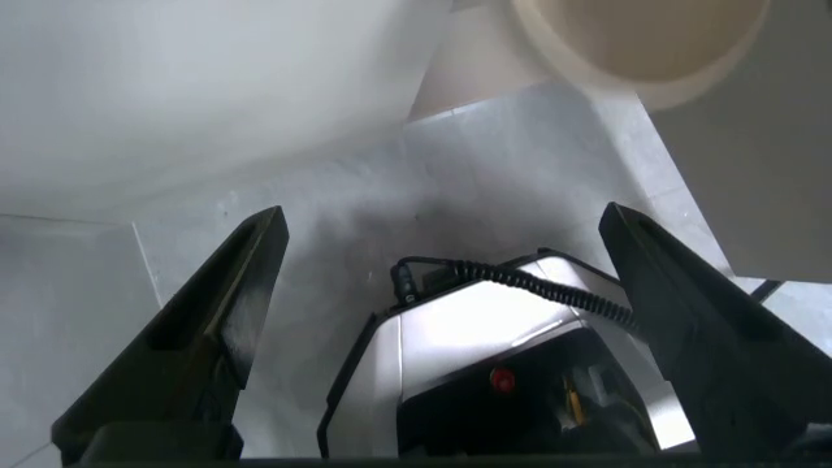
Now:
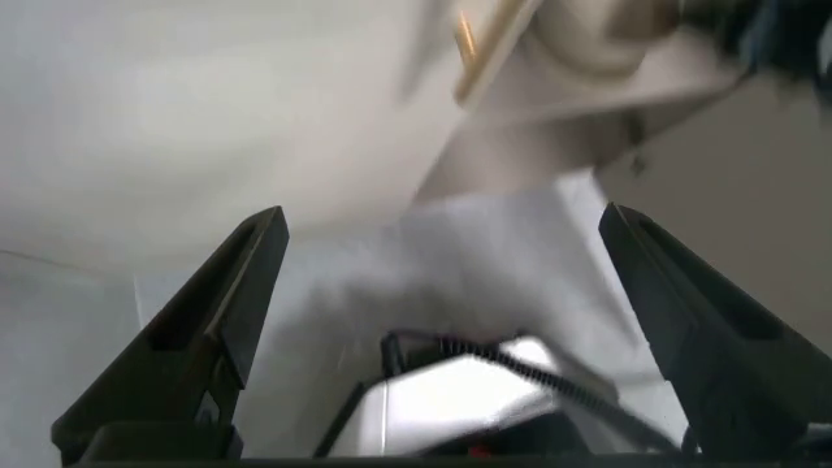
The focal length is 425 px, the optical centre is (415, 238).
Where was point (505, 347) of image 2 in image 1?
[525, 270]
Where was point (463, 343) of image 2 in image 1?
[479, 268]
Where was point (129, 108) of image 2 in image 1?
out of view
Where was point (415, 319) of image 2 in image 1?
[429, 240]
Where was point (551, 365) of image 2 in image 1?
[577, 284]
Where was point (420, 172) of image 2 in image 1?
[409, 77]
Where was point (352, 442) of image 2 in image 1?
[370, 374]
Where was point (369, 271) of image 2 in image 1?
[376, 194]
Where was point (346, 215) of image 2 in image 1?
[334, 136]
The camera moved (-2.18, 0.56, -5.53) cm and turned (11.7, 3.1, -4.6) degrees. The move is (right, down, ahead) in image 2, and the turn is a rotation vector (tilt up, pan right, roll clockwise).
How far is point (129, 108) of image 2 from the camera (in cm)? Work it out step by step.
In image 1: out of view, so can't triangulate
Estimated depth ~ 18.1 cm
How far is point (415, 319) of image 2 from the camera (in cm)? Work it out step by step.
In image 1: (429, 240)
Lens distortion: small
With the camera's turn undone = (429, 240) rotated by (-11.7, -3.1, 4.6) degrees = (402, 328)
Shift in x = 402 - 415 = -13 px
Pixels from centre = 402 - 415 = -13 px
Depth = (focal length * move right - pixels from centre * move ahead) / shift = (425 * (-2.18) - (-13) * (-5.53)) / (-13) = (-926.5 - 71.89) / (-13) = -998.39 / (-13) = 76.8 cm
